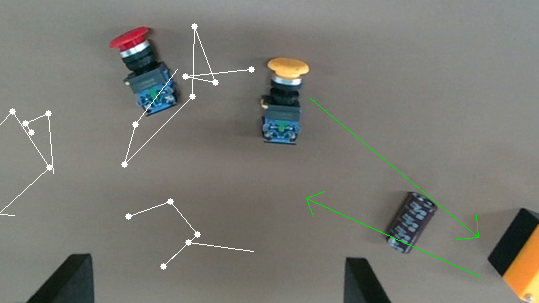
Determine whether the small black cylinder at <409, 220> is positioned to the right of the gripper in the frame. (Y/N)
Y

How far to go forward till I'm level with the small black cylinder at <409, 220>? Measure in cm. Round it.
28

